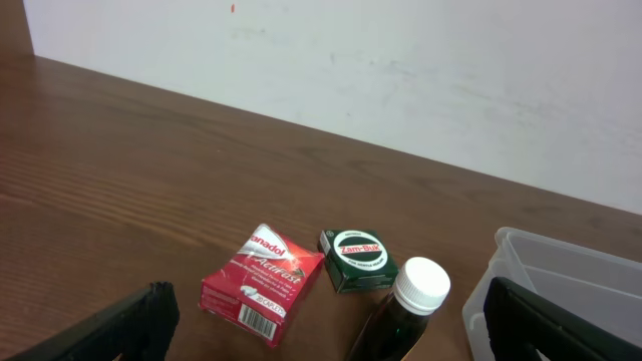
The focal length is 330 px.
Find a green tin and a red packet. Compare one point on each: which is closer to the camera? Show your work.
Green tin: at (357, 258), depth ≈ 32.6 cm
Red packet: at (263, 284), depth ≈ 25.9 cm
Compare the depths: 25.9 < 32.6
Closer to the camera: red packet
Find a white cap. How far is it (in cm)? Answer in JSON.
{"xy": [423, 284], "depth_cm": 19.1}
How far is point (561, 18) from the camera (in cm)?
51.0
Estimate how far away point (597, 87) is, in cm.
55.8
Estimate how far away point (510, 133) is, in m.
0.614
